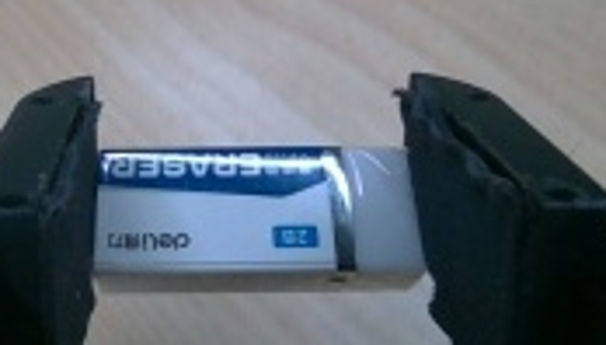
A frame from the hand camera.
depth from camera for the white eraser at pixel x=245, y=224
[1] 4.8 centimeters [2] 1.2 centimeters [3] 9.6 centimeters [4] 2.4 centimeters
3
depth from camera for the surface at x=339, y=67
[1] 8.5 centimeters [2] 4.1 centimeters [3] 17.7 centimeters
3
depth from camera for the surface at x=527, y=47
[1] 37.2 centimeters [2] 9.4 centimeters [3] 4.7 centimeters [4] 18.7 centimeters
4
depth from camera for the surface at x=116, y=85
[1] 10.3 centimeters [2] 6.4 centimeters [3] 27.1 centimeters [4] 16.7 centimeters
4
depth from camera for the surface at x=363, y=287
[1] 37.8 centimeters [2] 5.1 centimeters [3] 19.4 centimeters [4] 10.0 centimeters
4
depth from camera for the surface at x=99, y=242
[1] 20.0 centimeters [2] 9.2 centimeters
2
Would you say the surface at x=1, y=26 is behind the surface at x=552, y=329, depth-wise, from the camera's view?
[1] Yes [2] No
1
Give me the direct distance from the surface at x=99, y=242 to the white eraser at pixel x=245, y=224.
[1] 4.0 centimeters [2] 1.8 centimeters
2
